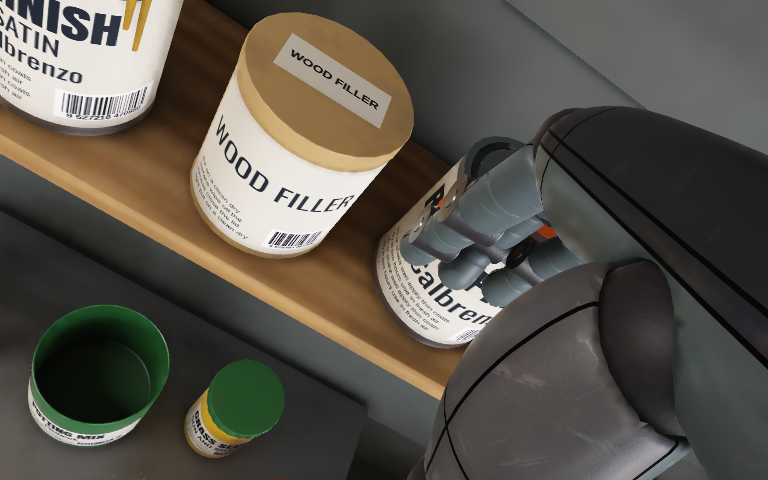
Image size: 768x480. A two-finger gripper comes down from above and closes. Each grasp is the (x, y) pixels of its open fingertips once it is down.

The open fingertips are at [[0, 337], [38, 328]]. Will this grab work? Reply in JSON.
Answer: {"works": false, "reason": "finger_hits_object"}

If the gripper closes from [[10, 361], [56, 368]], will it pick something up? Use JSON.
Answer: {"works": true}

